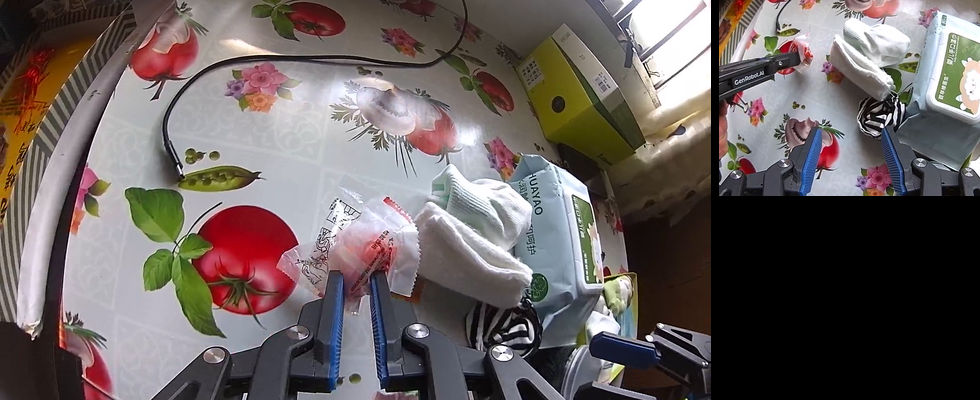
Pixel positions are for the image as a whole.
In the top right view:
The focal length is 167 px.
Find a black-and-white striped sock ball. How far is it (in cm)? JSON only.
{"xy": [879, 113], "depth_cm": 19.6}
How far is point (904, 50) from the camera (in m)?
0.187
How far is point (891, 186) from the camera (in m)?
0.190
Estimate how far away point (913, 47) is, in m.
0.227
